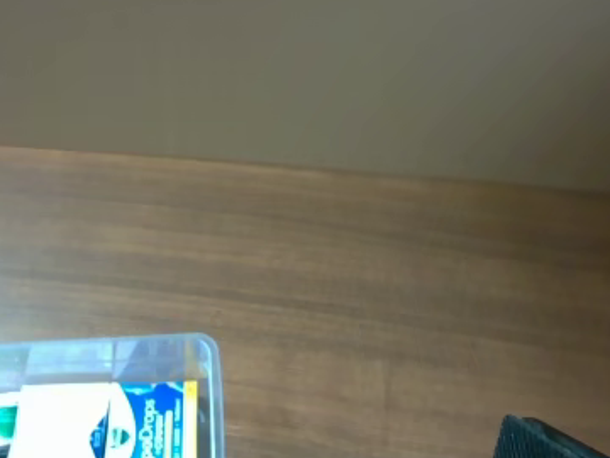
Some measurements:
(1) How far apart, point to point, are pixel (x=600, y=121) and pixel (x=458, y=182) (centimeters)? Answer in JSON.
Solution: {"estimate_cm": 17.6}
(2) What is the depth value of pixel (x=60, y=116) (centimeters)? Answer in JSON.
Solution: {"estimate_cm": 72.1}
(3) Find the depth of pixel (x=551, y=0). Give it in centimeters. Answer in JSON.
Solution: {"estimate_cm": 58.0}
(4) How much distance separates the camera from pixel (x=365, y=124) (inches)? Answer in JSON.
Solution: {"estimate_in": 27.9}
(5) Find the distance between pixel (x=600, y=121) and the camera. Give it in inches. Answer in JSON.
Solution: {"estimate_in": 27.1}
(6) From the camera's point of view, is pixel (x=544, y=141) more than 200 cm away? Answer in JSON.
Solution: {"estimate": false}
